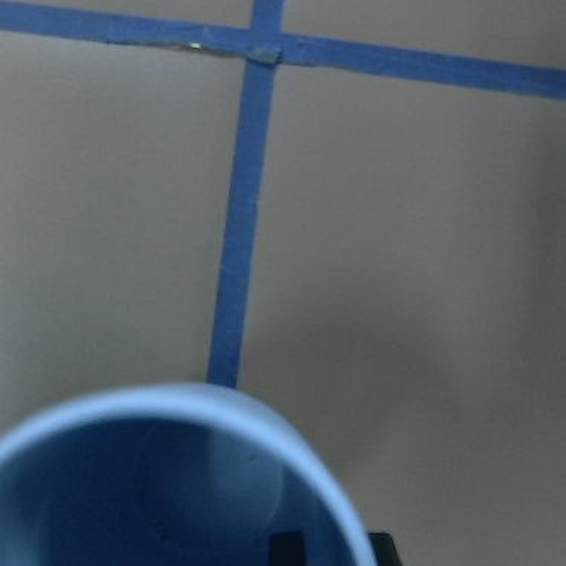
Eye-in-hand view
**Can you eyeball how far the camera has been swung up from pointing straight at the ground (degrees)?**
5

